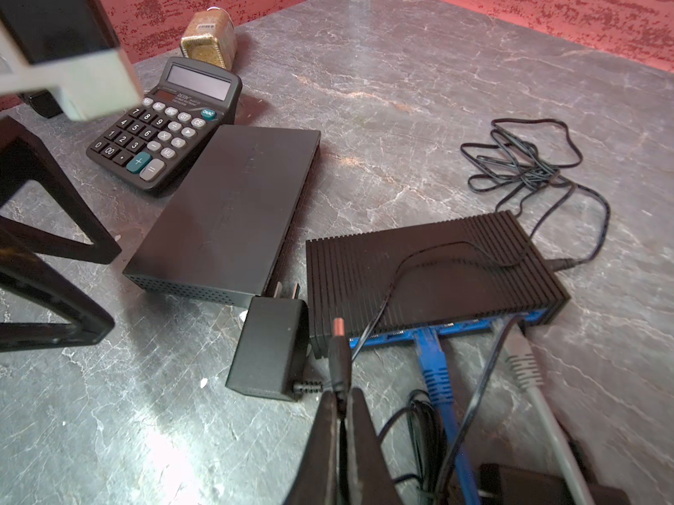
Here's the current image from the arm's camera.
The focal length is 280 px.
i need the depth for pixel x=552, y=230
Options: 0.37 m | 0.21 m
0.21 m

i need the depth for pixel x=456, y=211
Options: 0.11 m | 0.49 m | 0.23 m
0.23 m

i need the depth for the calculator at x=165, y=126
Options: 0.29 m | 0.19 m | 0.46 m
0.29 m

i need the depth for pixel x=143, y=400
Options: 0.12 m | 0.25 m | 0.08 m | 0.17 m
0.17 m

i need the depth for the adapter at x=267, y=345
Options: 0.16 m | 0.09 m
0.16 m

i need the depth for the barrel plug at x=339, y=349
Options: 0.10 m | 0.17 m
0.10 m

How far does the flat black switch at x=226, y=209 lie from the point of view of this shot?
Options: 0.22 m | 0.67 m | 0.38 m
0.22 m

